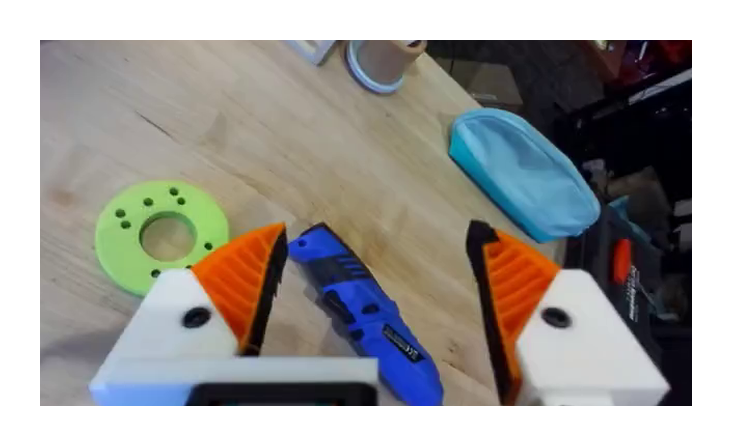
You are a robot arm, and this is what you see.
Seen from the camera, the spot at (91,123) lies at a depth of twenty-nine centimetres.
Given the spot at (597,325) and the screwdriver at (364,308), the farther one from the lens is the screwdriver at (364,308).
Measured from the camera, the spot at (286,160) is thirty-seven centimetres away.
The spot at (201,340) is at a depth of eleven centimetres.
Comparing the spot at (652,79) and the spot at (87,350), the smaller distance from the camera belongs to the spot at (87,350).
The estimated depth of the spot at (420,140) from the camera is forty-seven centimetres.
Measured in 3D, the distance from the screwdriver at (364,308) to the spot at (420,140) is twenty-four centimetres.
